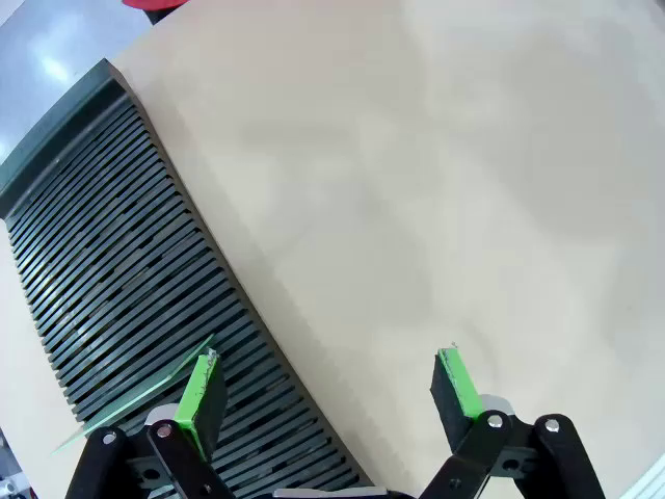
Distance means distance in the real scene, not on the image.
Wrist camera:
Q: how far away is the point at <320, 363> from the point at <555, 428>
A: 0.172 meters
Q: How much further from the camera does the point at <41, 92> appear to be than the point at <378, 204>?
A: 1.131 meters
Q: Give me the range from the camera to the point at <34, 140>.
A: 0.239 meters
